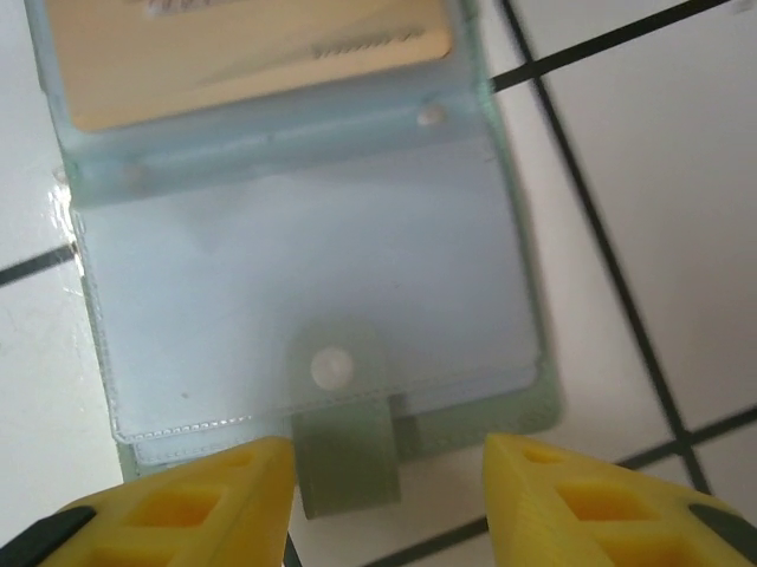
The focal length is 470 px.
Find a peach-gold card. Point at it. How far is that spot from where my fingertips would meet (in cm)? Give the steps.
Where the fingertips would meet: pixel (388, 460), depth ~ 9.3 cm
Peach-gold card: pixel (137, 59), depth ~ 10.7 cm
Forward = object depth - fingertip depth = 10.7 - 9.3 = 1.4 cm
Right of the fingertips ~ -5.7 cm
Down from the fingertips ~ -8.7 cm
Distance = sqrt(forward**2 + right**2 + down**2) = sqrt(1.4**2 + (-5.7)**2 + (-8.7)**2) = 10.5 cm
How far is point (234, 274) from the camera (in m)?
0.11
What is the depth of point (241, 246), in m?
0.11
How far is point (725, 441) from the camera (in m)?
0.11
